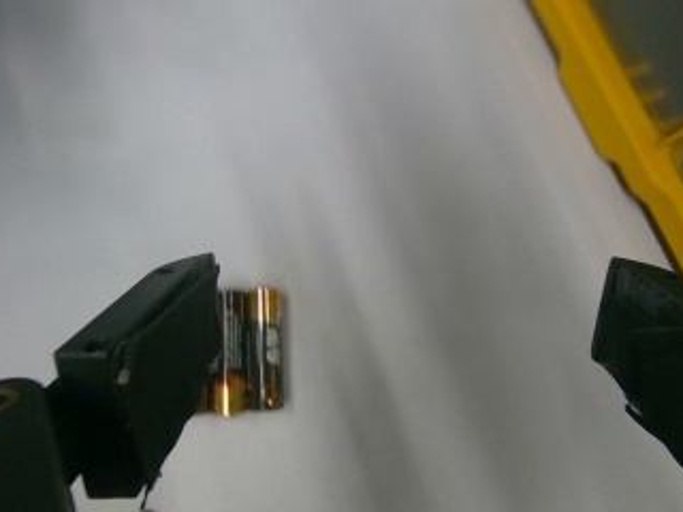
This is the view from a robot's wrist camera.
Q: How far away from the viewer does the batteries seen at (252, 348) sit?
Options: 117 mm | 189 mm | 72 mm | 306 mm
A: 189 mm
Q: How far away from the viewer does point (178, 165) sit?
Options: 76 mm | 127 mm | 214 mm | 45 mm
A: 214 mm
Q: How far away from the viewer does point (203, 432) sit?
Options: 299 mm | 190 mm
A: 190 mm
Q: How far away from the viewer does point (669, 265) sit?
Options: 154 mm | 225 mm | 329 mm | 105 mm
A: 225 mm
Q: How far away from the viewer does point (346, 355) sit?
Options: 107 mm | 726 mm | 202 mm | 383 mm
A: 202 mm
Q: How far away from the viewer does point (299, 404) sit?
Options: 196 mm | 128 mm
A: 196 mm
